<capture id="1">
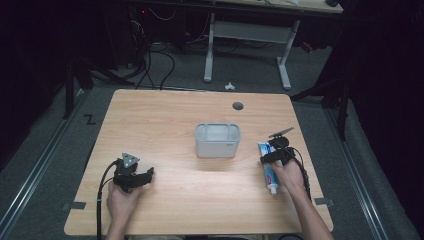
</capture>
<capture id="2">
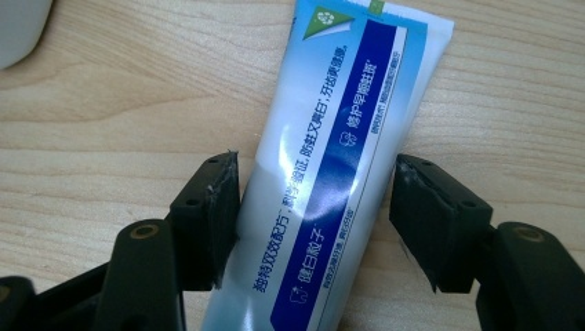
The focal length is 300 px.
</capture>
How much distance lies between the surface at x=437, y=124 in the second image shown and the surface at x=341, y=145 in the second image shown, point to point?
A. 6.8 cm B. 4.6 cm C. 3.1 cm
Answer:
B
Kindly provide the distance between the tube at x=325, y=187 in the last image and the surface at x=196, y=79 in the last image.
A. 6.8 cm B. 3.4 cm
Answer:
A
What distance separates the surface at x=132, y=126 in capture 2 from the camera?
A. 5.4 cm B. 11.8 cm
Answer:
B
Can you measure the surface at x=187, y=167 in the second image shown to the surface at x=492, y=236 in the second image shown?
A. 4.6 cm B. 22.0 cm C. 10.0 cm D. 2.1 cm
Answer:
C
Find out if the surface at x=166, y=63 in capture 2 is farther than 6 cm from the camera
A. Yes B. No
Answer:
A
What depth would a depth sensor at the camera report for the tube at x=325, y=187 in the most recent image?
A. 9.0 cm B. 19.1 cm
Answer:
A
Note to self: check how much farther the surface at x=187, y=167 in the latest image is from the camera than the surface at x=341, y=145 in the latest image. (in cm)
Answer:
2.3 cm
